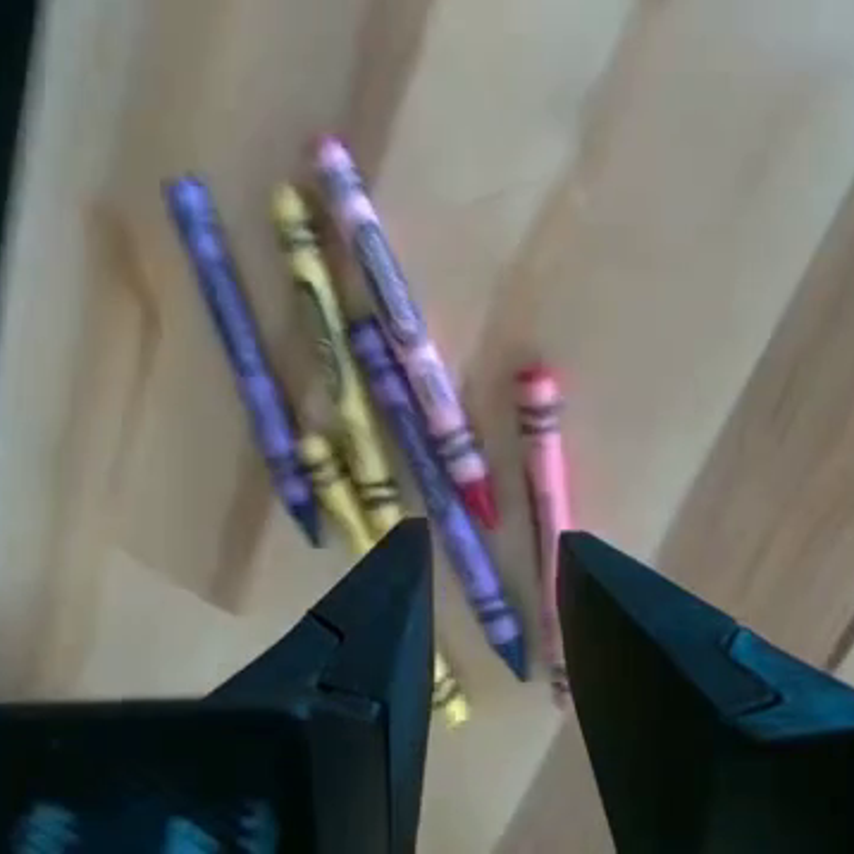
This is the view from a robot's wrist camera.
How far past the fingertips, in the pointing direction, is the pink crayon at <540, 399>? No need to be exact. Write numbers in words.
six centimetres
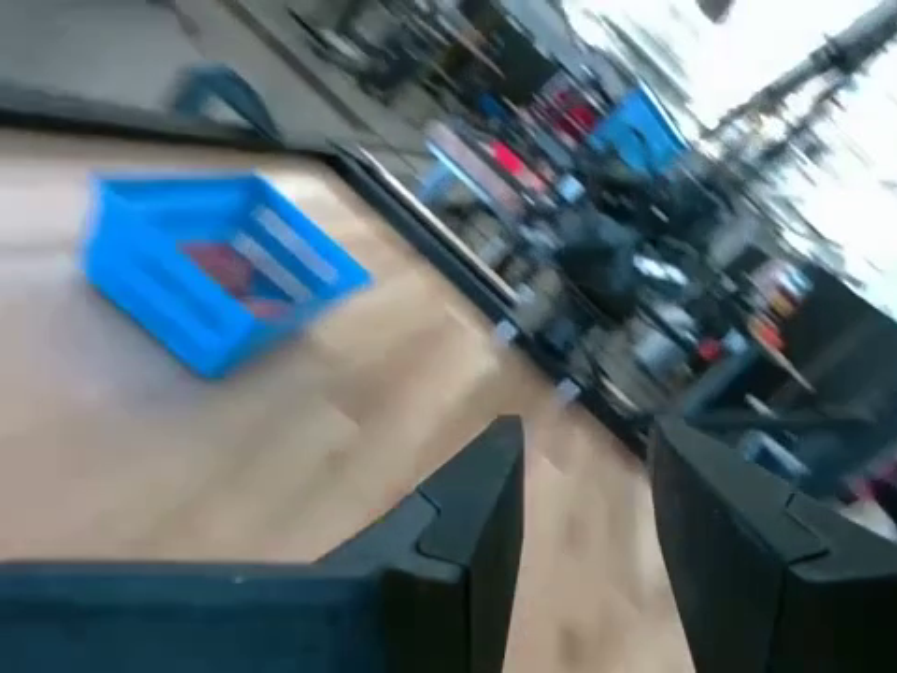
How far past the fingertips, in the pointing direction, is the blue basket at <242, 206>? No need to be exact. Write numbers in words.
thirty-four centimetres
